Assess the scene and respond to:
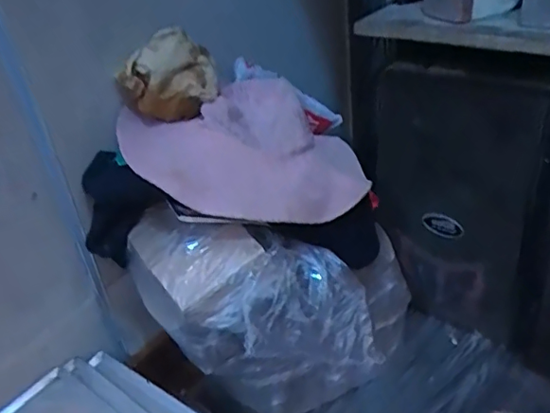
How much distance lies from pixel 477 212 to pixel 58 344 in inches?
25.37

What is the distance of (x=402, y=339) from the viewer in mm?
1052

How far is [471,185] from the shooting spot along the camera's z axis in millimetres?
840

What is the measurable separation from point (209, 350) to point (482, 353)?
1.614 feet

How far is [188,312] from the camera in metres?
0.640

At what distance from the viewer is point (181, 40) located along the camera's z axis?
704 millimetres

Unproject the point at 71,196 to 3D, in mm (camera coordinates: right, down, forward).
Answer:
(-264, -13, 723)

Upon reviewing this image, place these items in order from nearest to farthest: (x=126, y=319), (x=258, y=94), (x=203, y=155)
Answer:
(x=203, y=155)
(x=258, y=94)
(x=126, y=319)

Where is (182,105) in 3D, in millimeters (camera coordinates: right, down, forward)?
(-124, -134, 744)

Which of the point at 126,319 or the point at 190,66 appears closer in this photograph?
the point at 190,66

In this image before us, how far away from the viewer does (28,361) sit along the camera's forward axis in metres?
0.762

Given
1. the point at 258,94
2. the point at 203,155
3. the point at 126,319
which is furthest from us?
the point at 126,319

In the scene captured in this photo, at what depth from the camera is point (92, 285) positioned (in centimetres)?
84.3

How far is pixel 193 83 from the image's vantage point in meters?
0.709

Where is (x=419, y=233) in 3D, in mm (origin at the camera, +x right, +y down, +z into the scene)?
(248, 46, 955)

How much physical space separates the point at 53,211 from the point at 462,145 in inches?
23.00

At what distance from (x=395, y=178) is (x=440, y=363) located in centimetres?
33.8

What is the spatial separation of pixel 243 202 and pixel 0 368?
15.72 inches

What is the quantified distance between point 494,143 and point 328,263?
30.1 cm

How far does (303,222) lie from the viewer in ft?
2.247

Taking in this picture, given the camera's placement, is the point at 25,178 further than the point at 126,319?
No

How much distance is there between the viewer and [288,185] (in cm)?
68.8

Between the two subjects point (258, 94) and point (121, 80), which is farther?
point (258, 94)
